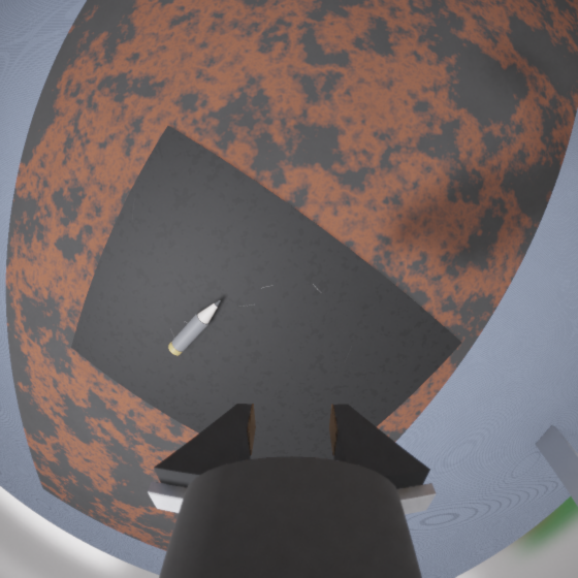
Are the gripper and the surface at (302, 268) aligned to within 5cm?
yes
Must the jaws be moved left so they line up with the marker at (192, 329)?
yes
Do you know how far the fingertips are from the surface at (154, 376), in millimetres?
274mm in a straight line.
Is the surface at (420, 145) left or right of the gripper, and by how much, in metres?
Just about 0.124m right.
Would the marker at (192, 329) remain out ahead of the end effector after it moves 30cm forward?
no
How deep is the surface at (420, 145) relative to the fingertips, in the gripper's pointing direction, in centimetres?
17.4cm forward.
